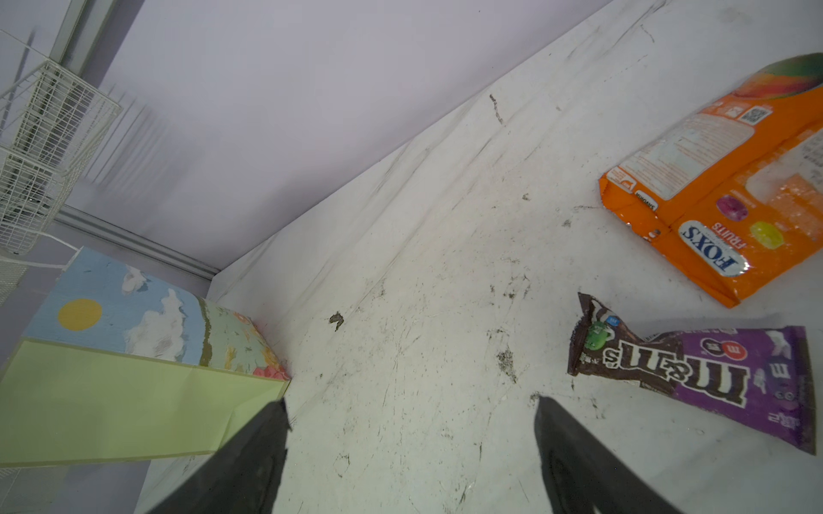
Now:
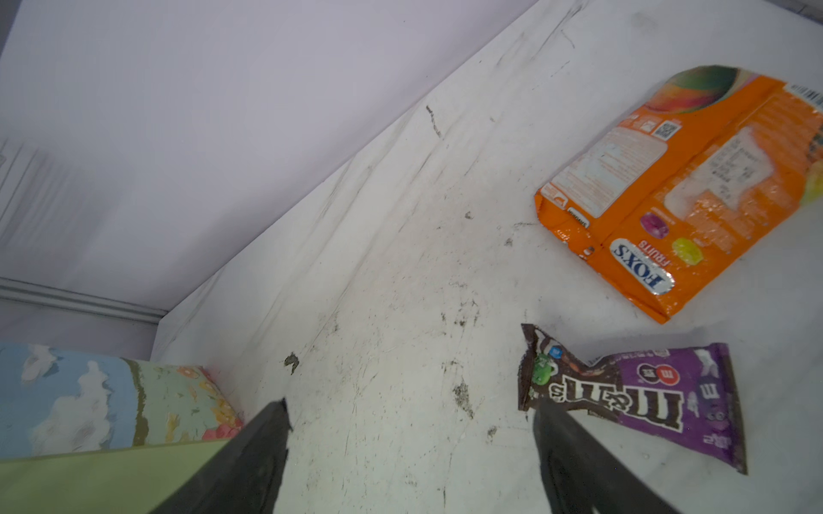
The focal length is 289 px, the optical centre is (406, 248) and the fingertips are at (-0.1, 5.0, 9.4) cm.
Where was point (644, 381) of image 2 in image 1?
[708, 353]
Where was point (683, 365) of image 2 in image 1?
[752, 343]
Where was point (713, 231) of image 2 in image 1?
[799, 215]
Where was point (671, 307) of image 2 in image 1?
[742, 290]
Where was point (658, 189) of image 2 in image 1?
[740, 172]
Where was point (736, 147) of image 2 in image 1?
out of view
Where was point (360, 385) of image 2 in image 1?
[403, 345]
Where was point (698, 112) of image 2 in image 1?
[792, 97]
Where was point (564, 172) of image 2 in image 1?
[635, 157]
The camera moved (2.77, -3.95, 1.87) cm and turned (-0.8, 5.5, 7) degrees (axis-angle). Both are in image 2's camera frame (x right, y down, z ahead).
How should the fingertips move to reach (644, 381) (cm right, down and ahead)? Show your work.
Same point in image 1: (708, 353)
Lens distortion: small
Without the rotation = (708, 353) rotated by (0.8, -5.5, -7) degrees = (663, 307)
Disparity in y = 307 - 381 = -74 px
Pixels from centre = 307 - 248 = 59 px
Depth = (focal length × move down - pixels from centre × move ahead) / disparity = (289 × (-3.95) - 59 × 1.87) / (-74) = (-1141.55 - 110.33) / (-74) = -1251.88 / (-74) = 16.9 cm
Right of the camera ≈ 14.0 cm
Down from the camera ≈ 7.3 cm
Offset = (right, down, depth) - fingertips = (14.0, 7.3, 16.9) - (-0.1, 5.0, 9.4) = (14.1, 2.3, 7.5) cm
Between the fingers? no
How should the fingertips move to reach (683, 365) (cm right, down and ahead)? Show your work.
Same point in image 1: (752, 343)
Lens distortion: small
Without the rotation = (752, 343) rotated by (0.8, -5.5, -7) degrees = (698, 292)
Disparity in y = 292 - 365 = -73 px
Pixels from centre = 292 - 248 = 44 px
Depth = (focal length × move down - pixels from centre × move ahead) / disparity = (289 × (-3.95) - 44 × 1.87) / (-73) = (-1141.55 - 82.28) / (-73) = -1223.83 / (-73) = 16.8 cm
Right of the camera ≈ 16.1 cm
Down from the camera ≈ 6.4 cm
Offset = (right, down, depth) - fingertips = (16.1, 6.4, 16.8) - (-0.1, 5.0, 9.4) = (16.2, 1.4, 7.4) cm
Between the fingers? no
